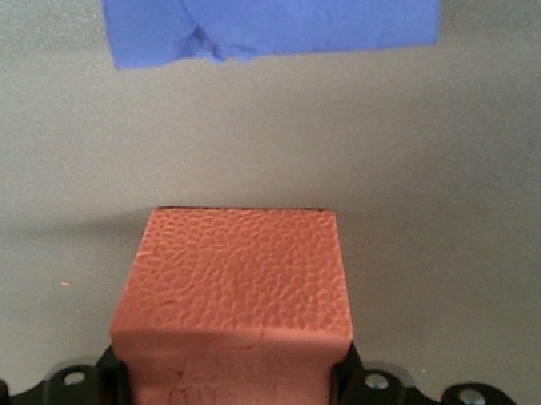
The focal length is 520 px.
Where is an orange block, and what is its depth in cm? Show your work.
Position in the image: (232, 327)
Edge pixels: (112, 341), (351, 341)
Size in the image = 351 - 112 = 239 px
True size ≈ 5.5 cm
Distance = focal length × true size / size in the image = 520 × 5.5 / 239 = 12.0 cm
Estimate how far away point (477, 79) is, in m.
0.155
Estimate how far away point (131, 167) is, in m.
0.167
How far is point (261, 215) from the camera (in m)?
0.167
